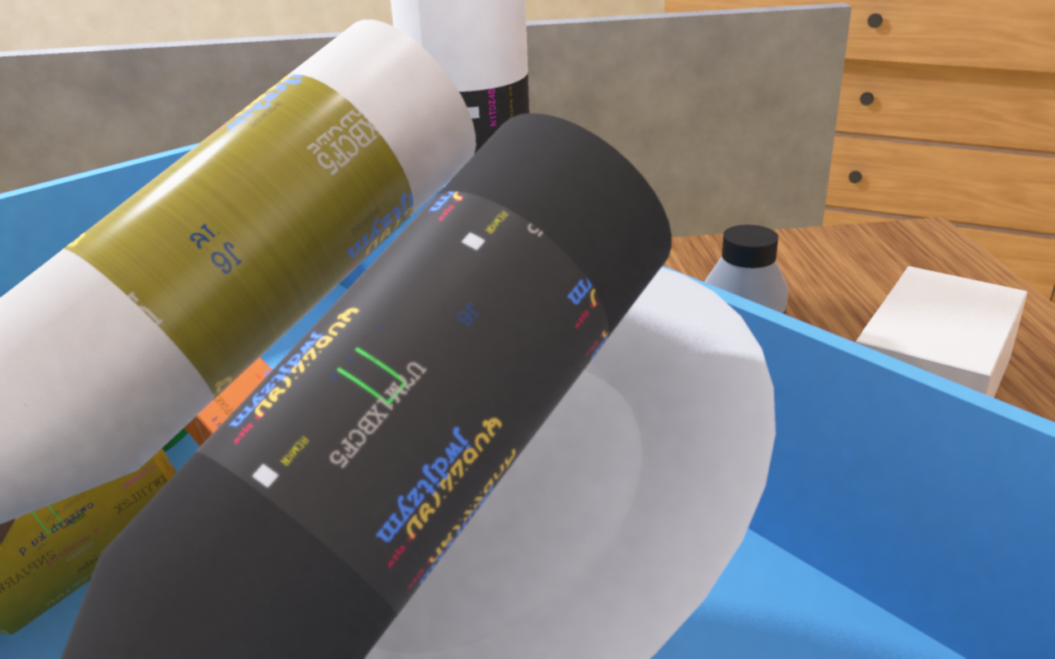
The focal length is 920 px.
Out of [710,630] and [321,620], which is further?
[710,630]

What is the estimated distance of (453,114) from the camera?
0.376 metres

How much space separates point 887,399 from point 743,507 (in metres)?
0.123

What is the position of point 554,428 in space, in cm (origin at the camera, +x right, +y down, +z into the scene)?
(1.0, 3.8, 35.8)

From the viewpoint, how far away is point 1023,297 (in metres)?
0.550

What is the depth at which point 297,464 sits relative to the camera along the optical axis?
0.799 ft

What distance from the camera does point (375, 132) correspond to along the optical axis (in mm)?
355

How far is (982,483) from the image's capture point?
34.6cm

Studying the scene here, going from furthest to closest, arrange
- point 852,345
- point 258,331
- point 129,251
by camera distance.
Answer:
point 852,345 > point 258,331 > point 129,251

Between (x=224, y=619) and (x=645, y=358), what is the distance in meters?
0.188

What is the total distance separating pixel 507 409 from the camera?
0.887 feet

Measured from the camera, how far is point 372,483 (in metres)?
0.246

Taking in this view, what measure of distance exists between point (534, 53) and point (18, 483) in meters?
0.733

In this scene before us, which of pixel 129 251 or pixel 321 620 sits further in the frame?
pixel 129 251

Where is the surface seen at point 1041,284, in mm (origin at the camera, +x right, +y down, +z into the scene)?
(1077, -94, 1939)

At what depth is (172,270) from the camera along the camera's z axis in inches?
12.46

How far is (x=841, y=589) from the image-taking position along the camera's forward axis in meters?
0.417

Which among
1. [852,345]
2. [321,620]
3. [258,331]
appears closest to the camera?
[321,620]

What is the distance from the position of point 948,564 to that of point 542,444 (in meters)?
0.172

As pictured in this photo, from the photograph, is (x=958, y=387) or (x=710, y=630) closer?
(x=958, y=387)

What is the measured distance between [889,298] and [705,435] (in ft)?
0.968

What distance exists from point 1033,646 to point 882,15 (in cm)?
165.4

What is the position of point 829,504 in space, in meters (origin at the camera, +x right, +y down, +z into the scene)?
(0.133, 0.077, 0.408)
